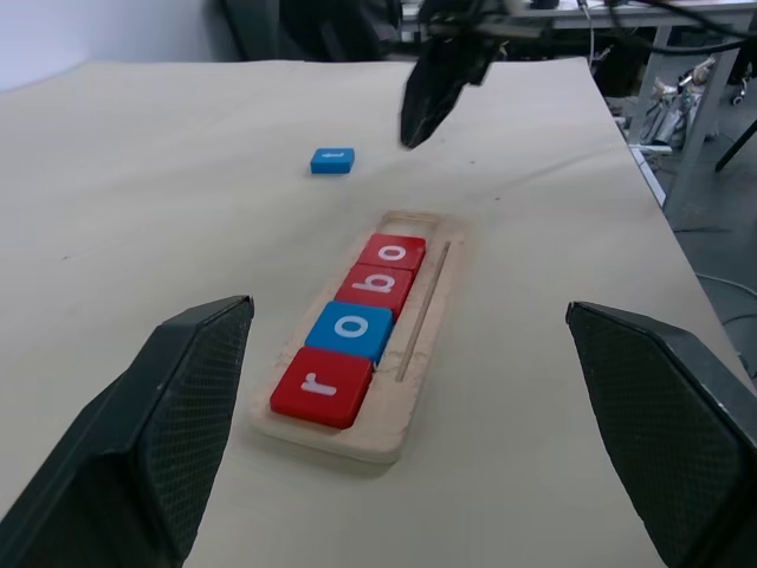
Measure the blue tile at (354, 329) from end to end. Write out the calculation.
True size ~ 2.9 cm
Edges: (317, 320), (387, 337)
Size in pixels = sqrt((387 - 317)**2 + (337 - 320)**2) = 72 px
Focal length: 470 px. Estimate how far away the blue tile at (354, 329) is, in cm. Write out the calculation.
Depth = focal length * true size / size in pixels = 470 * 2.9 / 72 = 18.9 cm
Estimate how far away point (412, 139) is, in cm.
31.9
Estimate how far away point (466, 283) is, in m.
0.22
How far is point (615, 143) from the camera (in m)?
0.36
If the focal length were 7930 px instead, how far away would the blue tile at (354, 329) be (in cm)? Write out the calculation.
Depth = focal length * true size / size in pixels = 7930 * 2.9 / 72 = 319.4 cm
